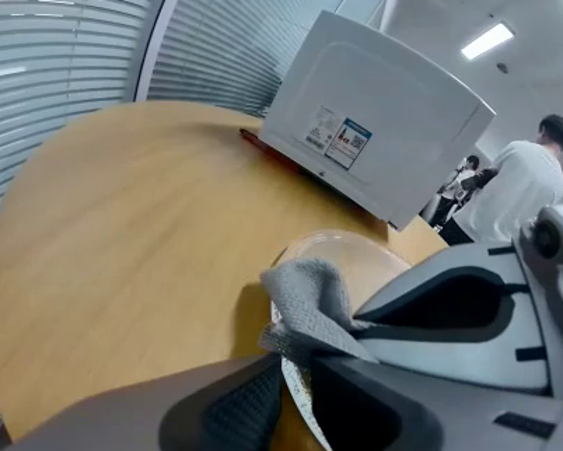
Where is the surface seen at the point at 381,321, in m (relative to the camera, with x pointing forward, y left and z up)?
(0.109, -0.059, -0.056)

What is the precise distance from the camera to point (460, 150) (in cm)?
24.4

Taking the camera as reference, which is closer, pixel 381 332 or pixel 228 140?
pixel 381 332

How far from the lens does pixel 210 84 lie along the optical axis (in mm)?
632

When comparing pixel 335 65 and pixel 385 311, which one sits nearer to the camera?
pixel 385 311

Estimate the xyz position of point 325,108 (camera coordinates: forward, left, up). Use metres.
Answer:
(0.306, -0.066, 0.182)

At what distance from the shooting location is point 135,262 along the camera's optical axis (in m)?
0.115

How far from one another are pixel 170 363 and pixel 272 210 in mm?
180

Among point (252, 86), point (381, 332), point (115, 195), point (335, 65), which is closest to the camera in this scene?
point (381, 332)

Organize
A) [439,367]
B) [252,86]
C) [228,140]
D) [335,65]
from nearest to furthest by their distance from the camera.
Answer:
[439,367]
[335,65]
[228,140]
[252,86]

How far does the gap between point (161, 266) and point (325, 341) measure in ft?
0.349

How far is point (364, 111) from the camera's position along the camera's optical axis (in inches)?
11.20

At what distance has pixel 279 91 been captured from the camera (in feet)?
1.065

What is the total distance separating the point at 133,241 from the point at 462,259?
0.211 meters

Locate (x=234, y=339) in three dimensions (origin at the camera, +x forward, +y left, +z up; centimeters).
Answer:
(10.6, 2.7, -6.3)

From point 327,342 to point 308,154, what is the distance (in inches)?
11.94

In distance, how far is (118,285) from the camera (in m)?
0.099

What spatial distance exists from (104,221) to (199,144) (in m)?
0.209

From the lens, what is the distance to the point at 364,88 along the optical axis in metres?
0.273

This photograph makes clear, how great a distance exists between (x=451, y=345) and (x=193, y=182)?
24.4 centimetres

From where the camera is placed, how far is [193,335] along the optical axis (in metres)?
0.098

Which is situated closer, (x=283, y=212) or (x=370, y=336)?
(x=370, y=336)

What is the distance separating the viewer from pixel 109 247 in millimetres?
114
